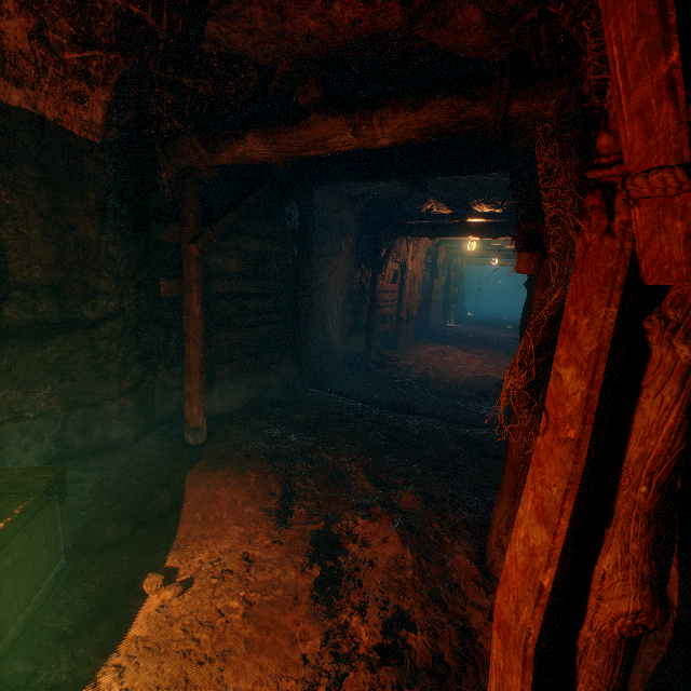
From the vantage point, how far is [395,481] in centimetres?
446

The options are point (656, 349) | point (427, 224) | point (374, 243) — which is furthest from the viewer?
point (374, 243)

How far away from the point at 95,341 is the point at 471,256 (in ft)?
45.9

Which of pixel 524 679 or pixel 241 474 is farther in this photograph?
pixel 241 474

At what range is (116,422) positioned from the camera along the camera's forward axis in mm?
4762

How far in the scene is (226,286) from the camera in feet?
17.5

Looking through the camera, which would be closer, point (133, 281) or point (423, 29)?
point (423, 29)

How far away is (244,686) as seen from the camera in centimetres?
219

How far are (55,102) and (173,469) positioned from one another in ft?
13.1

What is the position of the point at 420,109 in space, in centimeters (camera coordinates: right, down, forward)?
(57, -178, 260)

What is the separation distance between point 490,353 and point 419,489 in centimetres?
1000

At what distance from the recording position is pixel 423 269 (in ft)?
42.8

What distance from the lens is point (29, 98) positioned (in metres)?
3.06

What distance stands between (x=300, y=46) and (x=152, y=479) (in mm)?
4849

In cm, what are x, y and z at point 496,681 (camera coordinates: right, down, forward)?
(71, 158, 162)

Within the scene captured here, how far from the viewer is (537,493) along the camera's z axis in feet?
4.59

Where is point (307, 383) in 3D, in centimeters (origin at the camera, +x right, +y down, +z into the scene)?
(-81, 81, 730)

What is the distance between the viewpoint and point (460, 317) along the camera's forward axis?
951 inches

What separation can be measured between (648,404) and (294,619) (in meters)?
2.81

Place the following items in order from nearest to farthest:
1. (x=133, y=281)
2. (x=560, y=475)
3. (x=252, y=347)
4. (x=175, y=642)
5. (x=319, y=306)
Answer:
(x=560, y=475)
(x=175, y=642)
(x=133, y=281)
(x=252, y=347)
(x=319, y=306)

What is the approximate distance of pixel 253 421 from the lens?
593 centimetres

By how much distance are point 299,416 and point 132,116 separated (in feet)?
15.6
